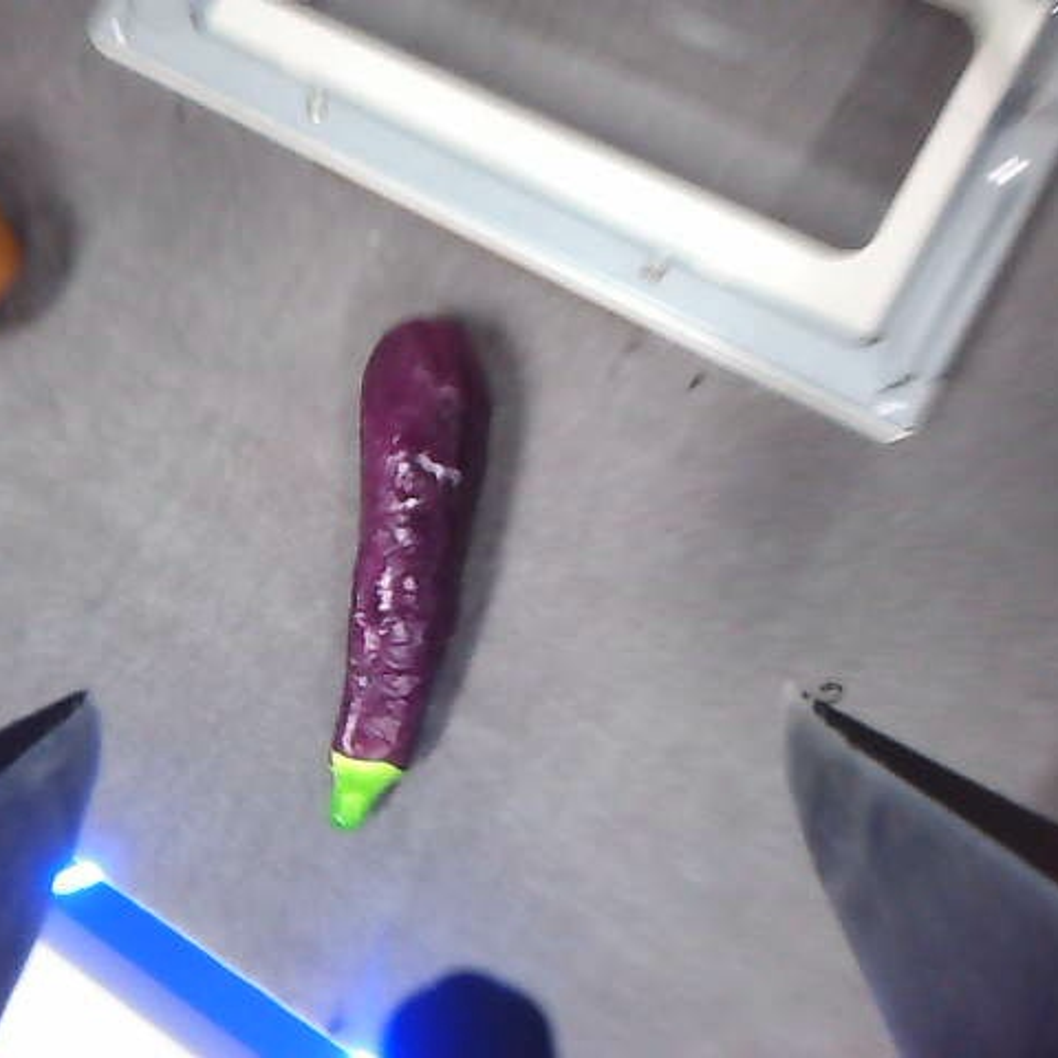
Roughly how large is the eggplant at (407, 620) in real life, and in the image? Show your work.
Actual size ~ 15.1 cm
Edges: (394, 783), (432, 319)
Apparent size = sqrt((432 - 394)**2 + (783 - 319)**2) = 466 px
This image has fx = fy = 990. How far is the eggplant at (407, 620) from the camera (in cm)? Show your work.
Distance from the camera = focal length * actual size / apparent size = 990 * 15.1 / 466 = 32.1 cm
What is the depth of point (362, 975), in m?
0.34
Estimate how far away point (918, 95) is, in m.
0.33
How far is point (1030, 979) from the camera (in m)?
0.09
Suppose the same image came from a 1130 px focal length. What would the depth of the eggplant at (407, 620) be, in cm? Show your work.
Distance from the camera = focal length * actual size / apparent size = 1130 * 15.1 / 466 = 36.6 cm
